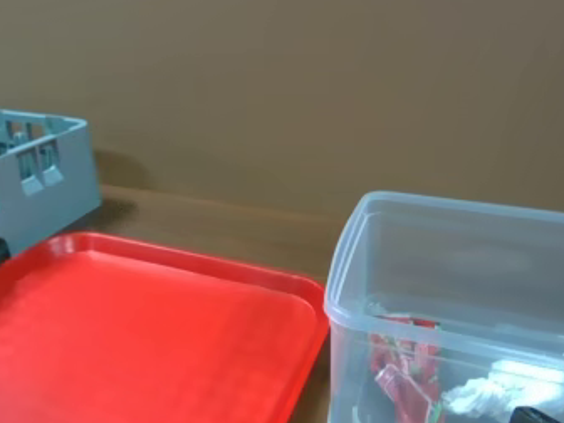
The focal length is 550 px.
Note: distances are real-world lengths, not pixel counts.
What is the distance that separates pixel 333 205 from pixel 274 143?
0.098m

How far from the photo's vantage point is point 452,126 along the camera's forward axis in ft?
1.859

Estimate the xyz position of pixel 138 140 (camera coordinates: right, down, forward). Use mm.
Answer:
(-181, -89, 677)

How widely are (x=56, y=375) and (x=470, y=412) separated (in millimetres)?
269

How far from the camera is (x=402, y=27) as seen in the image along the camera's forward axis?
54.5cm

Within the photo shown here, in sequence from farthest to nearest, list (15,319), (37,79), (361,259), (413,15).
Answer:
1. (37,79)
2. (413,15)
3. (15,319)
4. (361,259)

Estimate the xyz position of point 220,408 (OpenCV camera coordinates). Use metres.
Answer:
(-0.040, 0.129, 0.348)

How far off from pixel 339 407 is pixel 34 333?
9.68 inches

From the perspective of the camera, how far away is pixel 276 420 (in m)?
0.339

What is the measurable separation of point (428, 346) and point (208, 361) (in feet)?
0.592

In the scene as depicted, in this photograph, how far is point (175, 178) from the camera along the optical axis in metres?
0.682

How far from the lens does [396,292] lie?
17.88 inches

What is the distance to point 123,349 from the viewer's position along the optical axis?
0.396 metres

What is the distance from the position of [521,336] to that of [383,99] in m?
0.269

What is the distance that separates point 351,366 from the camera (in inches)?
11.53

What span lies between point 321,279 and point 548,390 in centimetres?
26.2

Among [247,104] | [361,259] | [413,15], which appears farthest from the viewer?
[247,104]

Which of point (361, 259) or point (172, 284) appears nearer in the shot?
point (361, 259)

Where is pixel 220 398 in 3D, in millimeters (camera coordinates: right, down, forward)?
(-41, 125, 356)

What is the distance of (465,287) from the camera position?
43.6cm

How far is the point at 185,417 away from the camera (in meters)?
0.338

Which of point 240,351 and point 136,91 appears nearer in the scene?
point 240,351

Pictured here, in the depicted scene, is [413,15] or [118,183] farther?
[118,183]
